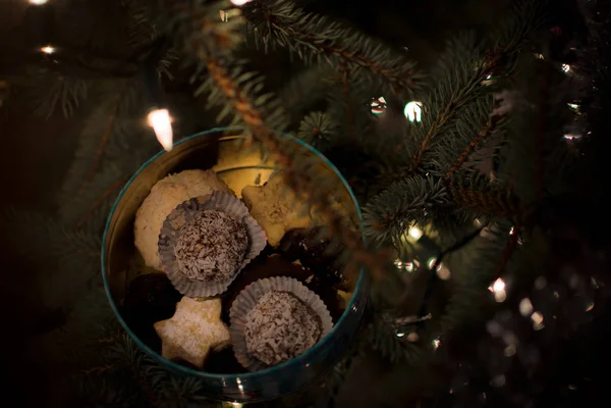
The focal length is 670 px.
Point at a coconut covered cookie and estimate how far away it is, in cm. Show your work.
Pixel: (166, 205)
Opposite edges: (135, 246), (202, 170)
Size in pixels = sqrt((202 - 135)**2 + (246 - 170)**2) = 101 px
Physical size ~ 5.6 cm
Distance from the camera = focal length * physical size / size in pixels = 670 * 5.6 / 101 = 37.1 cm
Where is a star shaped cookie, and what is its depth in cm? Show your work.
Pixel: (192, 330)
Opposite edges: (161, 352), (220, 313)
Size in pixels = sqrt((220 - 161)**2 + (352 - 313)**2) = 71 px
Physical size ~ 3.6 cm
Distance from the camera = focal length * physical size / size in pixels = 670 * 3.6 / 71 = 34.0 cm
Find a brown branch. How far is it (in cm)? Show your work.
Pixel: (295, 172)
Opposite edges: (206, 60), (379, 274)
Size in pixels = sqrt((379 - 206)**2 + (274 - 60)**2) = 275 px
Physical size ~ 12.1 cm
Distance from the camera = focal length * physical size / size in pixels = 670 * 12.1 / 275 = 29.5 cm
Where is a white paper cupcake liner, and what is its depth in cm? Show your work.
Pixel: (187, 216)
Opposite edges: (170, 281), (241, 202)
Size in pixels = sqrt((241 - 170)**2 + (281 - 202)**2) = 106 px
Physical size ~ 5.8 cm
Distance from the camera = focal length * physical size / size in pixels = 670 * 5.8 / 106 = 36.7 cm
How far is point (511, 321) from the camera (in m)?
0.441
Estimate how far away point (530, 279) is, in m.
0.434
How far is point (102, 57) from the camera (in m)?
0.431
